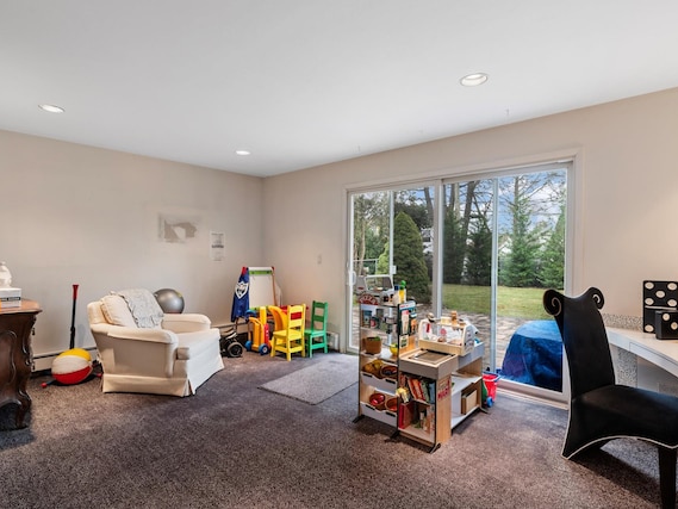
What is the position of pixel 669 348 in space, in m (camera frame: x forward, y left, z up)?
(2.26, -1.92, -0.55)

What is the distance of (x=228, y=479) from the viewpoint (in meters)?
2.08

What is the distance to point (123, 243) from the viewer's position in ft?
14.0

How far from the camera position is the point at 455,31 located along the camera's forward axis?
6.60 feet

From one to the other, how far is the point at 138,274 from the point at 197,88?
2651 millimetres

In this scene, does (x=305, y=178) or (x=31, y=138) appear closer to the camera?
(x=31, y=138)

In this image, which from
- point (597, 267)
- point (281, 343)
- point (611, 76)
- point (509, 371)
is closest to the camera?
point (611, 76)

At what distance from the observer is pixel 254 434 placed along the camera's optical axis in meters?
2.59

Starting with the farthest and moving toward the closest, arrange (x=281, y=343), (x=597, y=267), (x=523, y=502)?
(x=281, y=343) → (x=597, y=267) → (x=523, y=502)

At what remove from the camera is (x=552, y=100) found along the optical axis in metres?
2.92

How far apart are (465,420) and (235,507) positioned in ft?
5.95

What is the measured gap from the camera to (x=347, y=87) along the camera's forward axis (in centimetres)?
267

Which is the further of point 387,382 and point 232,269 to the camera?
point 232,269

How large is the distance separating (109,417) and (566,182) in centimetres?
416

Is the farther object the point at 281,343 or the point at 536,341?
the point at 281,343

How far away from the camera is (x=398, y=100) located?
2.92 m

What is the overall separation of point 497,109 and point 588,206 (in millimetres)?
1060

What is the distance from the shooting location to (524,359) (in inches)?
137

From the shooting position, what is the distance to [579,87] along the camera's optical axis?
8.87 ft

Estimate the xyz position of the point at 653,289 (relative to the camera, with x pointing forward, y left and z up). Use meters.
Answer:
(2.66, -2.16, -0.24)

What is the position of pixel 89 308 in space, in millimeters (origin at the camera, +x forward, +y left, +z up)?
(3426, 2365, -508)

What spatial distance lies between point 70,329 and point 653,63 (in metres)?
5.39

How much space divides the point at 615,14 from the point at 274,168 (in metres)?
3.96
